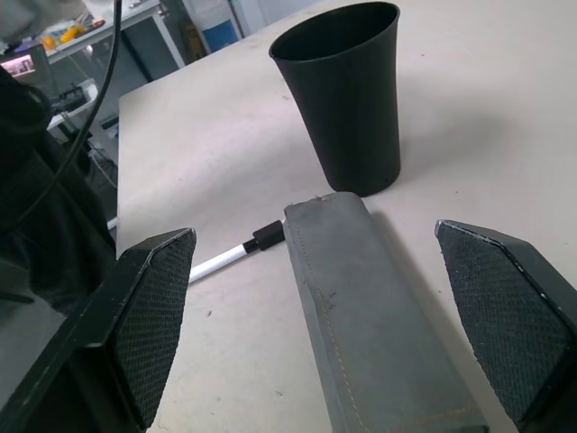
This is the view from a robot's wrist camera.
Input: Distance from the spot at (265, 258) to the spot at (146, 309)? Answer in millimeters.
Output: 197 mm
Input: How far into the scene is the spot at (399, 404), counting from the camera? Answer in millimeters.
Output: 133 mm
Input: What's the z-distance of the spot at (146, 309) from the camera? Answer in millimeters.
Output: 69 mm
